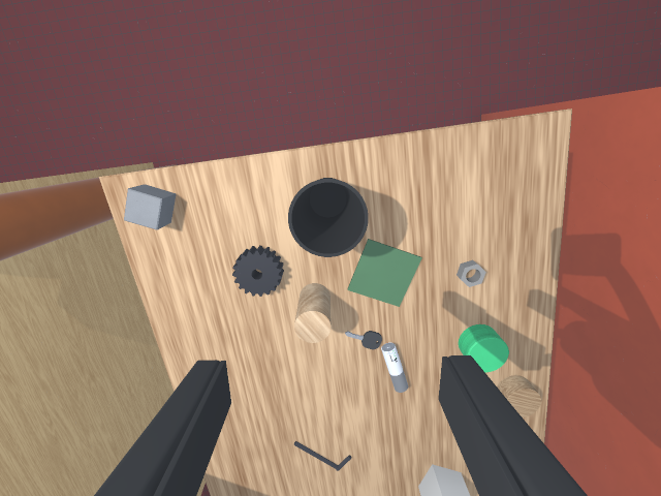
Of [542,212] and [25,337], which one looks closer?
[542,212]

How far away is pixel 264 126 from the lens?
1.009 meters

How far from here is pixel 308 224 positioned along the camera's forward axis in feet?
1.054

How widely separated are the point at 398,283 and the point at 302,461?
309 millimetres

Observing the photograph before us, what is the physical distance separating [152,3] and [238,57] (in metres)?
0.257

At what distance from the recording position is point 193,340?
421mm

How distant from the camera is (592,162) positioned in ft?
1.978

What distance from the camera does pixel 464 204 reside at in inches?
14.55

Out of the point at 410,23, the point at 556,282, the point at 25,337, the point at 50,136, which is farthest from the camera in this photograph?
the point at 50,136

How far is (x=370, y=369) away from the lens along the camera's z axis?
437mm

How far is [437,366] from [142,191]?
40.4cm

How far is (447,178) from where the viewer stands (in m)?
0.360

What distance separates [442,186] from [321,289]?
177 mm

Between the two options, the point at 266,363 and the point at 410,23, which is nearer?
the point at 266,363

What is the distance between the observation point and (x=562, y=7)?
919 millimetres

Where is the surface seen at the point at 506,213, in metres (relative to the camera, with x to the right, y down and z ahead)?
(0.197, -0.039, 0.373)

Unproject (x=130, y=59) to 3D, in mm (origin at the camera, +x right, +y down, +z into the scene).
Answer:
(-570, -538, 949)
